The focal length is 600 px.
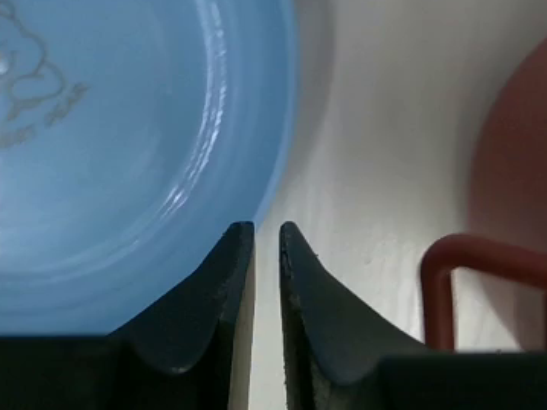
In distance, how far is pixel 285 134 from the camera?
0.617ft

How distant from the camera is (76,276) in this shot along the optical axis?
20.9 centimetres

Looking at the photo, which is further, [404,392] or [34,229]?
[34,229]

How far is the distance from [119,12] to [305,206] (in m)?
0.09

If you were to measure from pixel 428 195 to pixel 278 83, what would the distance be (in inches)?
2.77

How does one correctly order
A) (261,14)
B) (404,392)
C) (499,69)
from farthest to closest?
(499,69)
(261,14)
(404,392)

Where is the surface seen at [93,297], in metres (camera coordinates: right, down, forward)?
(-0.063, 0.032, 0.208)

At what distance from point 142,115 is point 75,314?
0.07m

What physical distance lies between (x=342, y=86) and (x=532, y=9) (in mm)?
69

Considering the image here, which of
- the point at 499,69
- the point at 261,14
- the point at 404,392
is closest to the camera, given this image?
the point at 404,392

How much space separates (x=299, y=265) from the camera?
0.370ft

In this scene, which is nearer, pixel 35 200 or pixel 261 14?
pixel 261 14

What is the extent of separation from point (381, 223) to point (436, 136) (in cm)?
3.6

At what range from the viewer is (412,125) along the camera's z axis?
0.679ft

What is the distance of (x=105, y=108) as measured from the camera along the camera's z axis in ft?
0.64

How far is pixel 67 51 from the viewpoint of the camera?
0.19 m

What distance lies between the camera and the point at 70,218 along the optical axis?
0.674ft

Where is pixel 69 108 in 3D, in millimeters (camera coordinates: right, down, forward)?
(-68, -32, 196)

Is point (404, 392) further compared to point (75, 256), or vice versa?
point (75, 256)

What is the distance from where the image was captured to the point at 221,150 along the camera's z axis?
19.9cm

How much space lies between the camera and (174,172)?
20.2cm

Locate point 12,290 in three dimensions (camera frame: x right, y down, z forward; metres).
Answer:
(-0.092, 0.030, 0.209)

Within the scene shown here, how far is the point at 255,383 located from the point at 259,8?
0.452 feet
